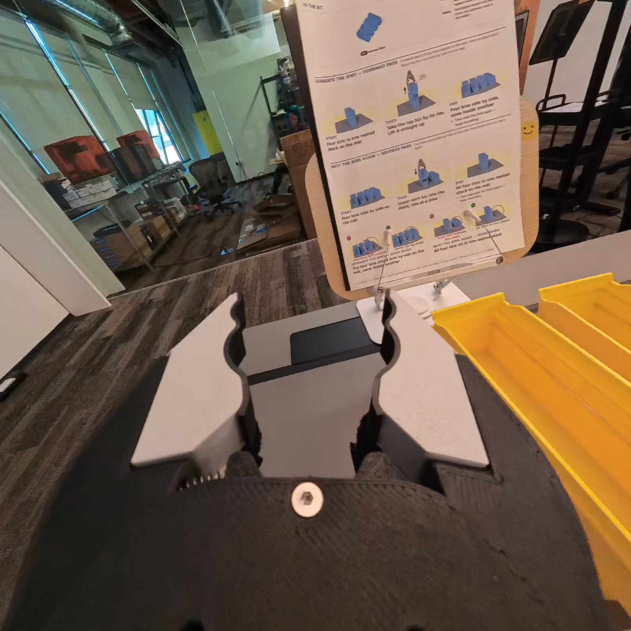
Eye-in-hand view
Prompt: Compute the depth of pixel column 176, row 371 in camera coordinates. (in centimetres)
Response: Depth: 8.4 centimetres.

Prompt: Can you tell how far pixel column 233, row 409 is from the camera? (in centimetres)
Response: 7.2 centimetres from the camera.

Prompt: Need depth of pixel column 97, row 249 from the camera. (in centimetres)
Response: The camera is 295.7 centimetres from pixel column 97, row 249.

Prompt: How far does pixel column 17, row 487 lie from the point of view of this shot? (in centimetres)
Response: Pixel column 17, row 487 sits about 132.2 centimetres away.

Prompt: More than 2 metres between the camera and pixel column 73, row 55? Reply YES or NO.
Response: YES

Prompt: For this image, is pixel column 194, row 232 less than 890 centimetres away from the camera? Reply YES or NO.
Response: YES

